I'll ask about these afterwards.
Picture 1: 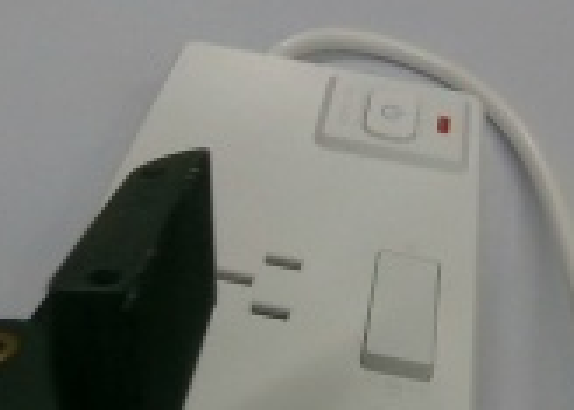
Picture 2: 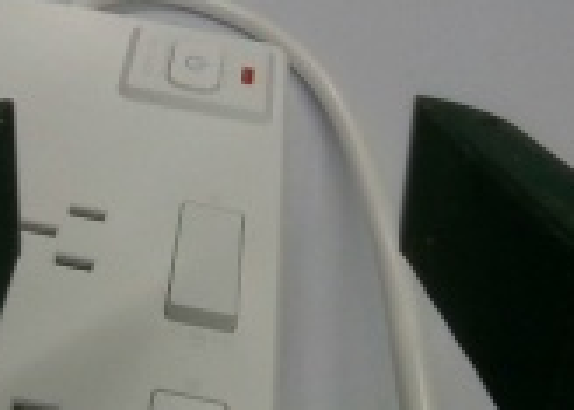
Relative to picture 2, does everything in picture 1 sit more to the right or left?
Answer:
right
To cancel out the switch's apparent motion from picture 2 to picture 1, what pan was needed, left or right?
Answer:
right
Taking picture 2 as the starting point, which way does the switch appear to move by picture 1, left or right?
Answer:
right
